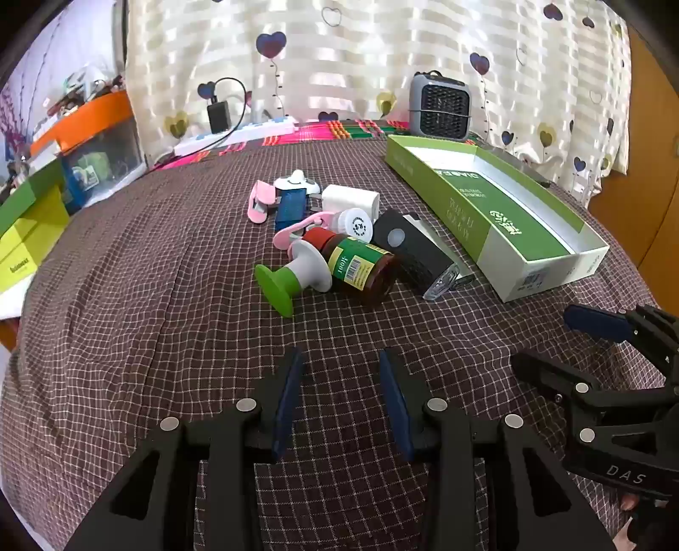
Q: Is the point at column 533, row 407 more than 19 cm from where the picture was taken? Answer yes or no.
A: no
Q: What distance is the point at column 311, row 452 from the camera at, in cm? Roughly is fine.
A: about 9 cm
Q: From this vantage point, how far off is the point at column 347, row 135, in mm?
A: about 405 mm
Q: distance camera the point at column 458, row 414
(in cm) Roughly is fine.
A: about 7 cm
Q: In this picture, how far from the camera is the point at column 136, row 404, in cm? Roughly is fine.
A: about 10 cm
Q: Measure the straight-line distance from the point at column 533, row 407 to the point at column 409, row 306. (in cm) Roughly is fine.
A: about 9 cm
